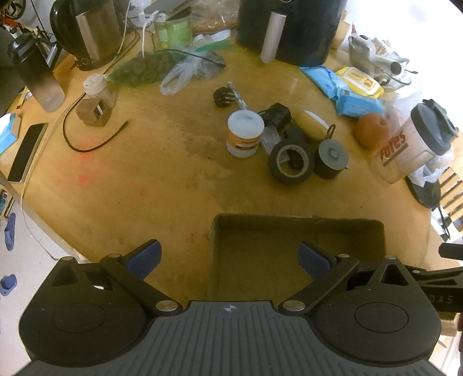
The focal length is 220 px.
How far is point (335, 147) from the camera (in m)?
0.324
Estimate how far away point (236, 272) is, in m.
0.279
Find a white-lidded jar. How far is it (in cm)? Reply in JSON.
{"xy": [245, 123], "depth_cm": 30.4}
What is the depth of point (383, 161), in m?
0.322
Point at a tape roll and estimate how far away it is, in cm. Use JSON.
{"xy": [288, 144], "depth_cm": 32.0}
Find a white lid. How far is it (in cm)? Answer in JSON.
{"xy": [95, 82], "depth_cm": 30.8}
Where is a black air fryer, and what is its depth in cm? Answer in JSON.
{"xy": [309, 24], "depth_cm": 34.4}
